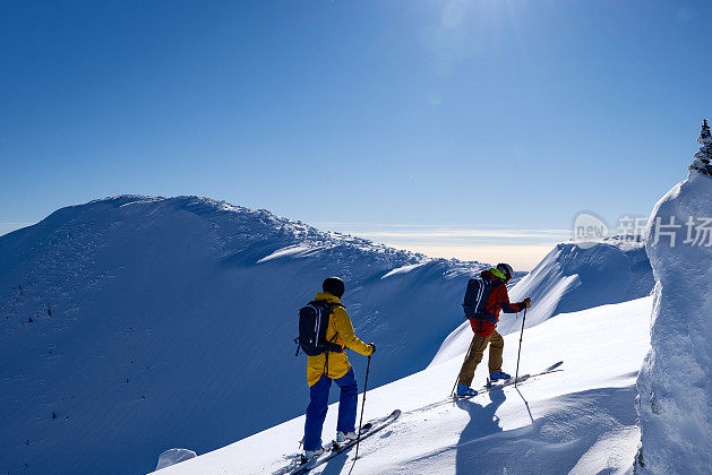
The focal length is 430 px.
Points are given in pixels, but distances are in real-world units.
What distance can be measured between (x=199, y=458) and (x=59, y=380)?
18.3 metres

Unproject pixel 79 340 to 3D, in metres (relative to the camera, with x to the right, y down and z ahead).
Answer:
(-15.76, 5.94, 25.38)

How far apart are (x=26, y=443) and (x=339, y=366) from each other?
63.0 ft

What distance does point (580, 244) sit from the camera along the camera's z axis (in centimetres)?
2922

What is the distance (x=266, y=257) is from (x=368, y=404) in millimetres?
27518

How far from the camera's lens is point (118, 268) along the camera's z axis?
110ft

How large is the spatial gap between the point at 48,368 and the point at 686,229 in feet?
91.3

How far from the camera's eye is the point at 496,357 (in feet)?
23.8

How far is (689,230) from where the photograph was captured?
337 centimetres

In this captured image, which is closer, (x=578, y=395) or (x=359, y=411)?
(x=578, y=395)

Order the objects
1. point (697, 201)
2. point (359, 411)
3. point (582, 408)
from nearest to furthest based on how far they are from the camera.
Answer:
1. point (697, 201)
2. point (582, 408)
3. point (359, 411)

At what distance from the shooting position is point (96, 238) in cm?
3818

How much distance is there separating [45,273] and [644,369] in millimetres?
38873

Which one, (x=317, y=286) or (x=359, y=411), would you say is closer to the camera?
(x=359, y=411)

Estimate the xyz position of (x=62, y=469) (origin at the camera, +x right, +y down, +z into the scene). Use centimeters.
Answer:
(-1097, 874, 1674)

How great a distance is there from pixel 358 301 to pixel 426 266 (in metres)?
8.59

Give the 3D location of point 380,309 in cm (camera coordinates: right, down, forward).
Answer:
(188, 528, 3155)

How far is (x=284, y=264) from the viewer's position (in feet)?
115

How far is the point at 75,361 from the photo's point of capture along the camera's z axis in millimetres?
23592

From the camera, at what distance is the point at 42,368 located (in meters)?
23.0

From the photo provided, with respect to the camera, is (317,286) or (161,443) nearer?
(161,443)

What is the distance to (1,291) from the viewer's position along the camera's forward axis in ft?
103

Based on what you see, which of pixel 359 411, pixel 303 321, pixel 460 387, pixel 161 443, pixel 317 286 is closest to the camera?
pixel 303 321
